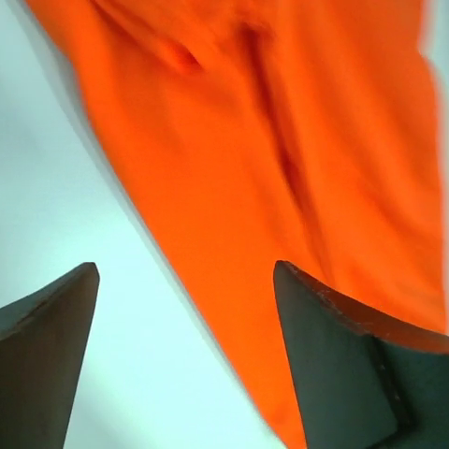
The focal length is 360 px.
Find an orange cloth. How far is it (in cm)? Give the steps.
Pixel: (267, 131)
Endpoints: (151, 231), (433, 85)
Size in pixels = √((433 − 151)² + (231 − 85)²) = 318 px
Physical size ≈ 21.2 cm
Distance = focal length × physical size / size in pixels = 360 × 21.2 / 318 = 24.0 cm
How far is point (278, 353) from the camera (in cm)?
30.6
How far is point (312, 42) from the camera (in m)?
0.21
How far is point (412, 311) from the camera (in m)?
0.33
